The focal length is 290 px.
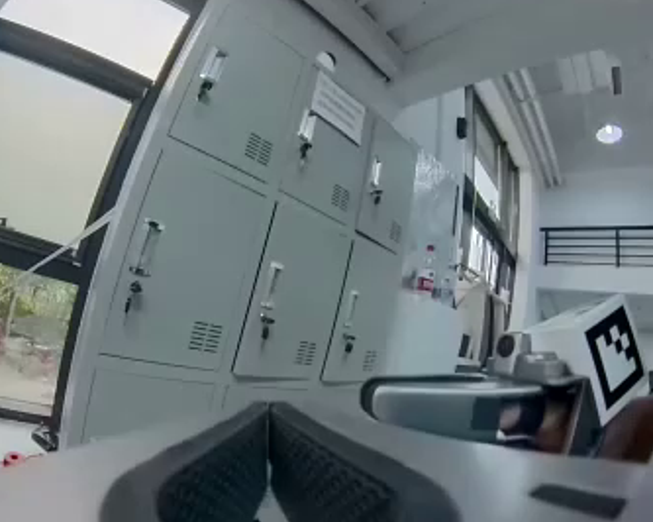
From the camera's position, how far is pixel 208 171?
0.57 metres

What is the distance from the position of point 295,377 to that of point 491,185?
15.093 feet

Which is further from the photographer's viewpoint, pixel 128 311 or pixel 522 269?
pixel 522 269

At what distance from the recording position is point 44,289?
83.4cm

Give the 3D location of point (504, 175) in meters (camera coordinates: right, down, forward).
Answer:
(3.140, -1.442, 4.857)

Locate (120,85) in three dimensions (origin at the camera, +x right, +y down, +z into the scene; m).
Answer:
(-0.870, -0.790, 0.975)

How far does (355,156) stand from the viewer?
35.74 inches

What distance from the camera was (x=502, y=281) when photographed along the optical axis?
4.61 meters

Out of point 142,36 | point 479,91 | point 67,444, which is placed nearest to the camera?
point 67,444

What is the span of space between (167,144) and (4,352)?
3.788 ft

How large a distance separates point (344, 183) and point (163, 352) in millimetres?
659

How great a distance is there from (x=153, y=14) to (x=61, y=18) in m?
0.47

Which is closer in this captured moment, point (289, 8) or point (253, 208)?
point (253, 208)

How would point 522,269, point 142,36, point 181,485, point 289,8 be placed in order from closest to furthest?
point 181,485 → point 142,36 → point 289,8 → point 522,269

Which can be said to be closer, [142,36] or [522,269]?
[142,36]

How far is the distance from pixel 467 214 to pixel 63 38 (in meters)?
3.96

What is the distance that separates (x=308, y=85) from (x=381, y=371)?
958 mm

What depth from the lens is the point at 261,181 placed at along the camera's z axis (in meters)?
0.67

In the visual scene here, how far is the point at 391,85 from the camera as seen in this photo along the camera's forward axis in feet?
6.27

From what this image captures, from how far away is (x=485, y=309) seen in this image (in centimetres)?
237.8

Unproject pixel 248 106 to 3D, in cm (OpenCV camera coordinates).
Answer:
(-17.6, -37.2, 64.0)

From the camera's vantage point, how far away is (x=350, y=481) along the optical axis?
0.234ft

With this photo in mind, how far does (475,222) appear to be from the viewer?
3.78 m
